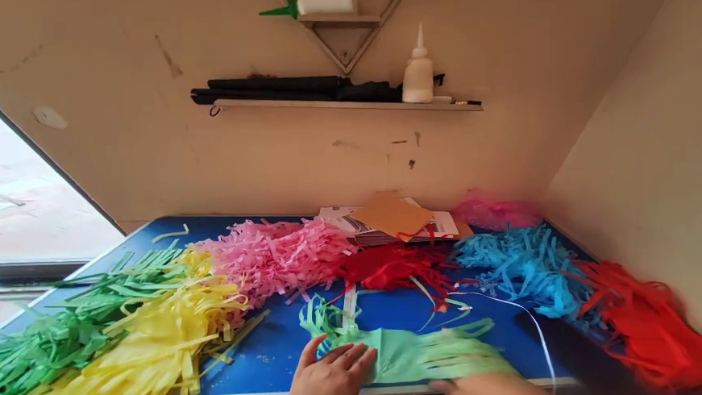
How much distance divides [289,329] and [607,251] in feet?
2.516

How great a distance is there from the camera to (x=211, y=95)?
58.0 centimetres

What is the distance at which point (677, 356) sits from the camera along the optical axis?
0.897 feet

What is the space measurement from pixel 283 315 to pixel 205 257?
0.922 ft

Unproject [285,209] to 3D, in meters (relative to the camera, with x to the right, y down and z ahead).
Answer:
(-0.187, 0.055, 0.785)

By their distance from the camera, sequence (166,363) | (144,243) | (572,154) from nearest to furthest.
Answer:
(166,363) → (572,154) → (144,243)

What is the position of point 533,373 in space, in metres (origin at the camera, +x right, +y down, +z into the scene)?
(0.288, 0.369, 0.317)

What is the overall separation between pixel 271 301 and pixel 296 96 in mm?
558

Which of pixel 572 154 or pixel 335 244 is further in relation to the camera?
pixel 572 154

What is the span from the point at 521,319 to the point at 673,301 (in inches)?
10.77

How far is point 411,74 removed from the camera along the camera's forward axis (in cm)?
52.3

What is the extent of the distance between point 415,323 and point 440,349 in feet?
0.261

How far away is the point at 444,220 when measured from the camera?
0.685m

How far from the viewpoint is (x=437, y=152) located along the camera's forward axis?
68.8 cm

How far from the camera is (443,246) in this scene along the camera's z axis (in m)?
0.614

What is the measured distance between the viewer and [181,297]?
42.9 cm

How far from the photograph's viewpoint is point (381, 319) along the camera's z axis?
1.330 ft

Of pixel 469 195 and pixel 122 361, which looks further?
pixel 469 195

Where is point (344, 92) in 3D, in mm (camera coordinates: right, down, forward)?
(-7, -261, 546)

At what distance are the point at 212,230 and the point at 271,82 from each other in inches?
20.24

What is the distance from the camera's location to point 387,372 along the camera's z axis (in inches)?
11.25

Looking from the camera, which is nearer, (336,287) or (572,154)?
(336,287)

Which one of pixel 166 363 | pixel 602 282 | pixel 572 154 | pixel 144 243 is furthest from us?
pixel 144 243
